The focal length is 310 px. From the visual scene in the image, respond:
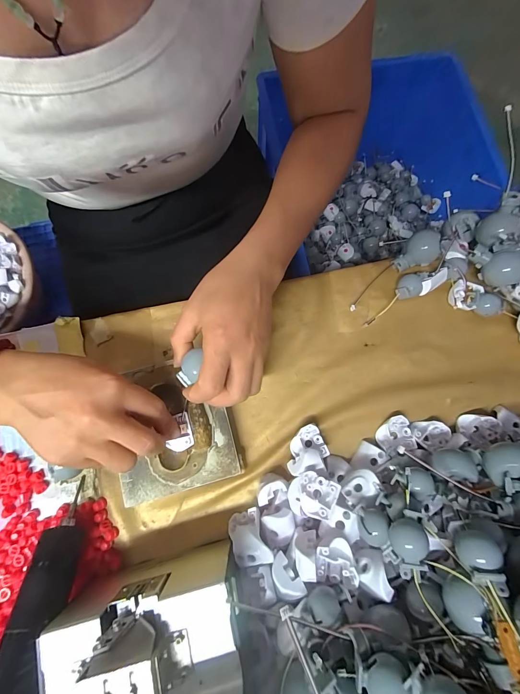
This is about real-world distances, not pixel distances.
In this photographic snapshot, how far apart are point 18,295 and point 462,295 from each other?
2.468 ft

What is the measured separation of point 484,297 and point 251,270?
25.6cm

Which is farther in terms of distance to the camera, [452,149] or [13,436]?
[452,149]

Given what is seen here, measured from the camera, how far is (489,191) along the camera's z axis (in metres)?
0.594

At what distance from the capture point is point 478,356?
1.059 feet

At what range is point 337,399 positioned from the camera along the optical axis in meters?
0.308

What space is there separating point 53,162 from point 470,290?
391mm

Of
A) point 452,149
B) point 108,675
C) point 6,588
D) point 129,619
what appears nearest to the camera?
point 108,675

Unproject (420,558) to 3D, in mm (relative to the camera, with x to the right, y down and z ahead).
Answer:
(108, 142, 205)

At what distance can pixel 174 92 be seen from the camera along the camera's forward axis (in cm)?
19.9

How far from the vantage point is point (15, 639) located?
20.5 cm

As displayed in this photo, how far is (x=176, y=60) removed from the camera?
0.616 feet

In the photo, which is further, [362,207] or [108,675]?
[362,207]

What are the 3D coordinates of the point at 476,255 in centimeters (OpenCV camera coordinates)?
(22.4, -9.5, 31.7)

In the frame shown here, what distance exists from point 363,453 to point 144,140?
0.316m

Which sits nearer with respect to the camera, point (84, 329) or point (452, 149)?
point (84, 329)

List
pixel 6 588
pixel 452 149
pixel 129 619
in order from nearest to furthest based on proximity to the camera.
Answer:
pixel 129 619 → pixel 6 588 → pixel 452 149

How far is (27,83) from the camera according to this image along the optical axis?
0.174m

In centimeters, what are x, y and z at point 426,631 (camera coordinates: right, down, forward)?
(10.9, 18.6, 20.0)

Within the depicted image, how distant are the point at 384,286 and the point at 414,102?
29.21 inches

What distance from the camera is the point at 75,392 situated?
199mm

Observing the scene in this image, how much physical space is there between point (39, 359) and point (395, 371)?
0.311 metres

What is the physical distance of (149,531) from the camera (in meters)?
0.281
